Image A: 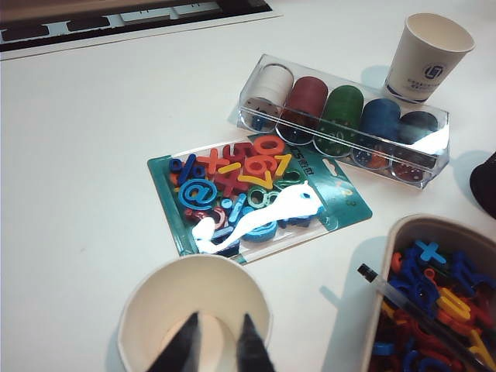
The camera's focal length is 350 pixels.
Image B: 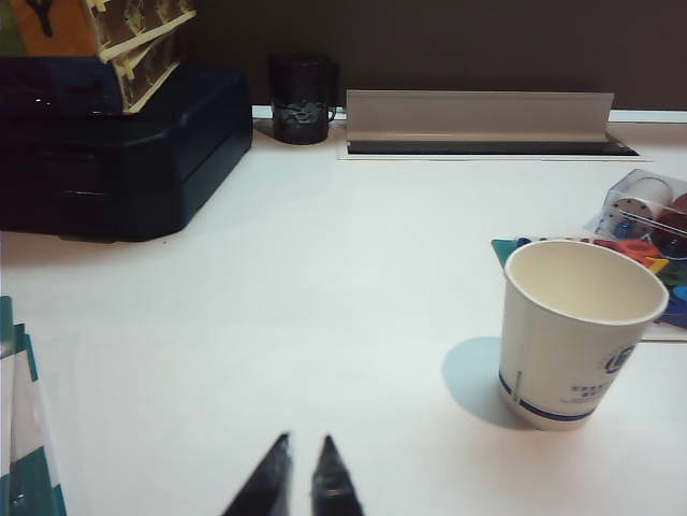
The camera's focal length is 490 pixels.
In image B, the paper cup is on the right.
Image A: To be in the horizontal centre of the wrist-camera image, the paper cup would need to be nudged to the left.
